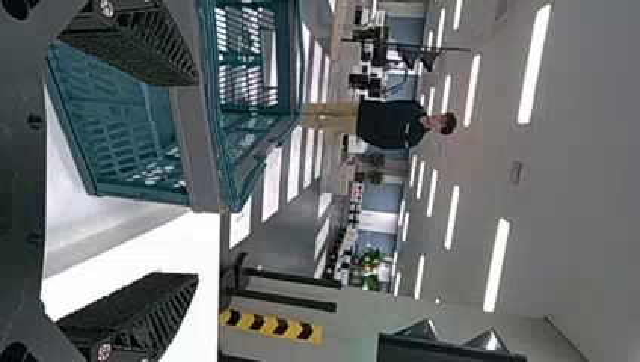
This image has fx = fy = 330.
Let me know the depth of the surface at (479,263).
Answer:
181 in
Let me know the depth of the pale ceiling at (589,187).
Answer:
98 in
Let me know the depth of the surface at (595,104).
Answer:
100 in
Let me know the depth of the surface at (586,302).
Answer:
94 in
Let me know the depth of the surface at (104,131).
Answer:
12 in
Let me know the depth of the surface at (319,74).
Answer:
208 in
